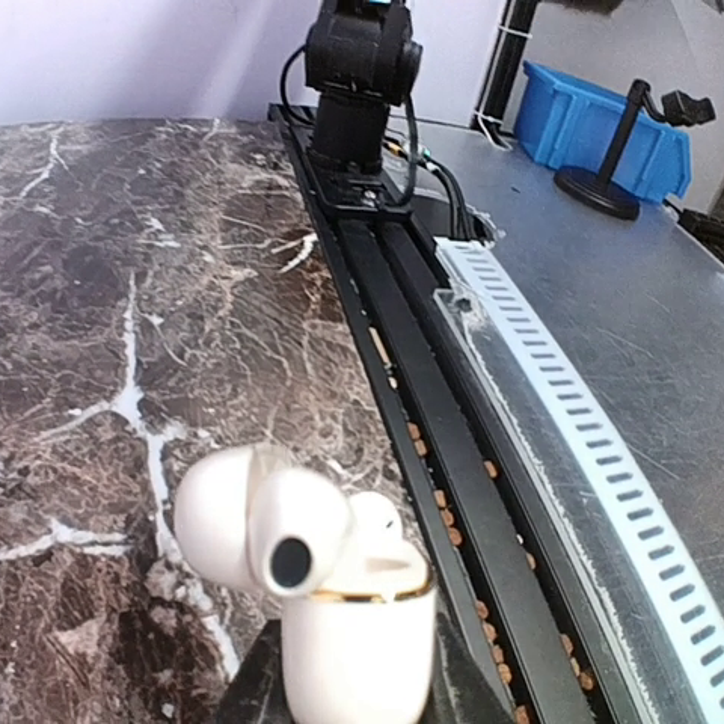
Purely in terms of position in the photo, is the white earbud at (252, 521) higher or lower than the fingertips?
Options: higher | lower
higher
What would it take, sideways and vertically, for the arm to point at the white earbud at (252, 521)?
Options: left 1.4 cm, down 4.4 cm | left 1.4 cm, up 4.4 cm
left 1.4 cm, up 4.4 cm
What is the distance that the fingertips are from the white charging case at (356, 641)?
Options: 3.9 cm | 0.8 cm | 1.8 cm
3.9 cm
